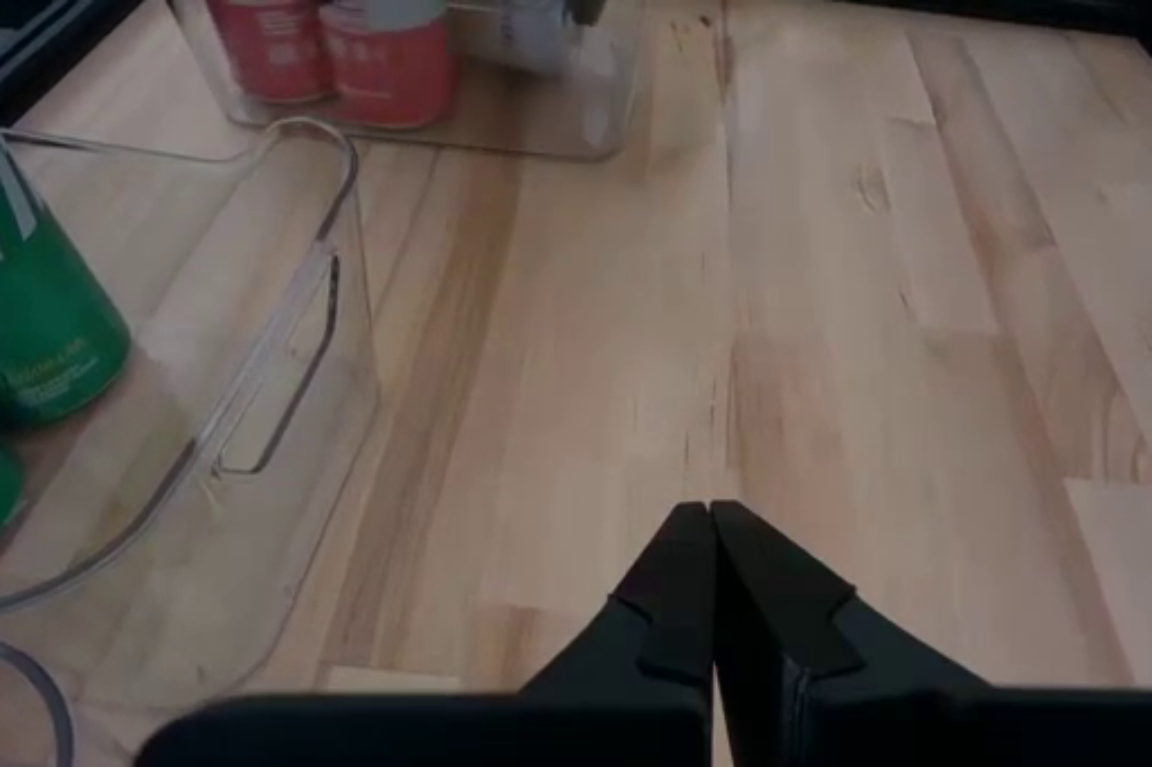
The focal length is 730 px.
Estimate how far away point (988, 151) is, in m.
0.456
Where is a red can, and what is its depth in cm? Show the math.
Pixel: (273, 41)
Edge pixels: (226, 51), (322, 51)
Size in the image = 322 − 226 = 96 px
Real size ≈ 5.0 cm
Depth = focal length × real size ÷ size in the image = 730 × 5.0 ÷ 96 = 38.0 cm
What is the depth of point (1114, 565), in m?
0.282
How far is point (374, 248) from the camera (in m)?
0.355
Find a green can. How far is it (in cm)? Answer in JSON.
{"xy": [19, 329], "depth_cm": 25.0}
